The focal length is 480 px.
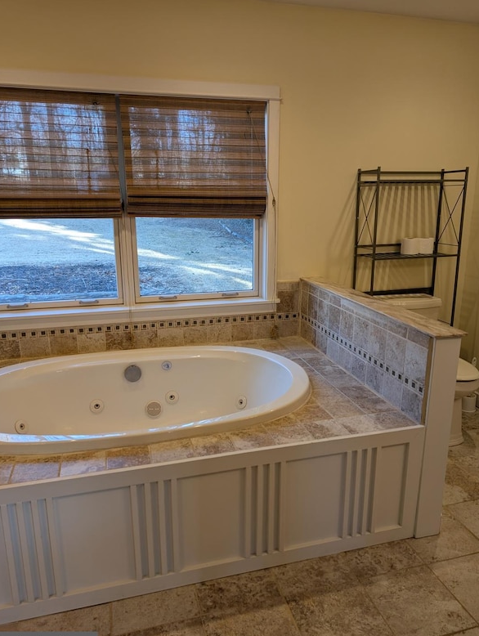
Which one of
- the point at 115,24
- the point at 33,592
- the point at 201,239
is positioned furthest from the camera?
the point at 201,239

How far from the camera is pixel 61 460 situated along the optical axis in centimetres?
179

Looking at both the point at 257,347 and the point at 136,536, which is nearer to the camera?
the point at 136,536

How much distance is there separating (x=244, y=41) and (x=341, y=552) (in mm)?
2678

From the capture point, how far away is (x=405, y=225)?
10.6ft

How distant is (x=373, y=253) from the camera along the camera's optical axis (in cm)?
303

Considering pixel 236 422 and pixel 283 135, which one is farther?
pixel 283 135

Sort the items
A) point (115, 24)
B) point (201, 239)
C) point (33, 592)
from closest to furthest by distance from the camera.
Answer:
point (33, 592) < point (115, 24) < point (201, 239)

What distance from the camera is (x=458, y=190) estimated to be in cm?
328

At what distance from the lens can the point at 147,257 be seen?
292 centimetres

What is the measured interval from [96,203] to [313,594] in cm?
220

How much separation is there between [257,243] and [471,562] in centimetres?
203

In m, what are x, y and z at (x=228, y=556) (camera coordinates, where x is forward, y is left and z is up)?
(1.94, 0.04, -0.97)

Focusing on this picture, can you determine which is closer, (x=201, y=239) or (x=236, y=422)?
(x=236, y=422)

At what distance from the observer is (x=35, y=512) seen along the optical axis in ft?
5.53

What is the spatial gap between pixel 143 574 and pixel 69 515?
39 centimetres

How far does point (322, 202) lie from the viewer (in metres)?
3.04

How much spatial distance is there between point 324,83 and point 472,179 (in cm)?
126

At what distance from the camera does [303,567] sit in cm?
198

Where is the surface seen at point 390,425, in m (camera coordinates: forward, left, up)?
(2.04, -0.65, -0.46)

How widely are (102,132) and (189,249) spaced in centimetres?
81

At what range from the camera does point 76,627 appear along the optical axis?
1703mm

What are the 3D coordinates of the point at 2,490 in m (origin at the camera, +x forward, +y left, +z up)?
(1.63, 0.80, -0.58)
